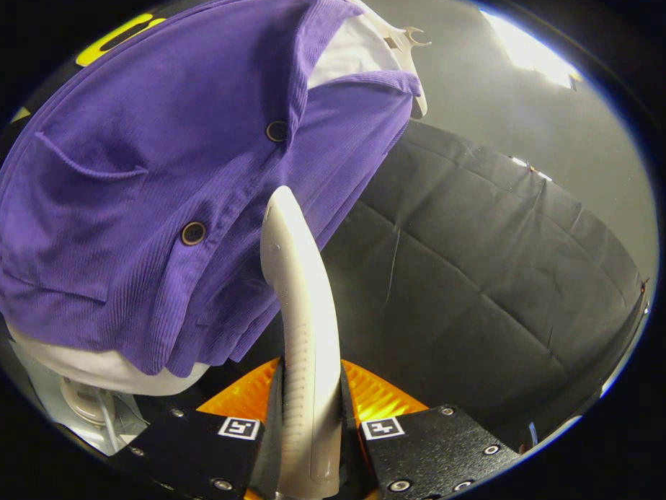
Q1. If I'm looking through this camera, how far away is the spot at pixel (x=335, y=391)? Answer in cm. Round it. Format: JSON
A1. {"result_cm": 9}

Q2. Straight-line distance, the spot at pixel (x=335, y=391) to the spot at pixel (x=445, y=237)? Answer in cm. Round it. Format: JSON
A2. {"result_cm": 55}

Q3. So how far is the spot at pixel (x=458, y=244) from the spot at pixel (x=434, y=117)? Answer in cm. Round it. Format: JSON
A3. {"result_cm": 57}

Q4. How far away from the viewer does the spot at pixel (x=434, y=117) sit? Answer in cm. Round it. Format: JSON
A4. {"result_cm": 68}

